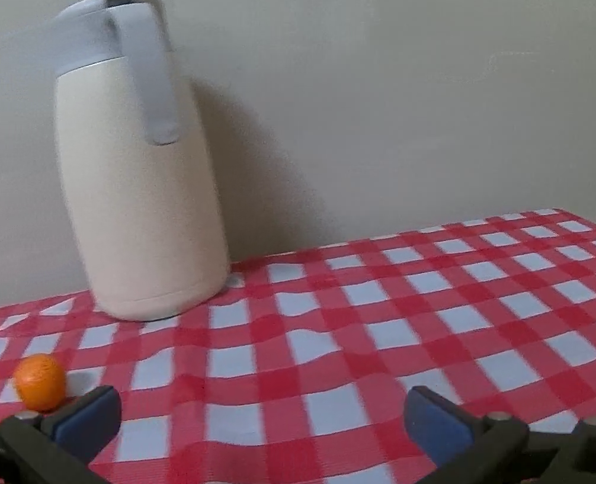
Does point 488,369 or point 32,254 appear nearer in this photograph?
point 488,369

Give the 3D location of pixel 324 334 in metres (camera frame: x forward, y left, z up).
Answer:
(0.299, -0.018, -0.063)

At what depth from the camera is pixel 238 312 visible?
0.34 meters

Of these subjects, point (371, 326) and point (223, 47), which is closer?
point (371, 326)

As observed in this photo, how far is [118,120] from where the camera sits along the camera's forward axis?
0.29 metres

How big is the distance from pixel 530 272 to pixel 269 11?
0.35m

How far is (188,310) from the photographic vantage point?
13.84 inches

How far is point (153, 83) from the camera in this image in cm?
25.5

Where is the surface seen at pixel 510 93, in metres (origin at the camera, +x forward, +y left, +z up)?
(0.484, -0.265, 0.189)

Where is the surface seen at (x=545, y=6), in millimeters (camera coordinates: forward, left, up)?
(455, -330, 318)

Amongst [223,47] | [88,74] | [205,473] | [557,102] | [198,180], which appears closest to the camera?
[205,473]

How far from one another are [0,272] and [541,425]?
0.54 m

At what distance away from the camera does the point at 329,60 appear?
0.44 m

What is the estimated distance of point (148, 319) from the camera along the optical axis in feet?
1.11

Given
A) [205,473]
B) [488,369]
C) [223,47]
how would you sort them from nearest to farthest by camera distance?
[205,473]
[488,369]
[223,47]

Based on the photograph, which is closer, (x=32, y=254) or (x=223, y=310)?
(x=223, y=310)

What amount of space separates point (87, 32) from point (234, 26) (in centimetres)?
17.7

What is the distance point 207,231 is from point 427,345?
193 millimetres

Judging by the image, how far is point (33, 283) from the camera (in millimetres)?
450

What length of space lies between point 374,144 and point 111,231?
0.961 ft

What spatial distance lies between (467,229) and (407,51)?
20.7 cm

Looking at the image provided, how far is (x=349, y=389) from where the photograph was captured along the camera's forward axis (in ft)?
0.79

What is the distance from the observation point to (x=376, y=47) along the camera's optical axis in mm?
443
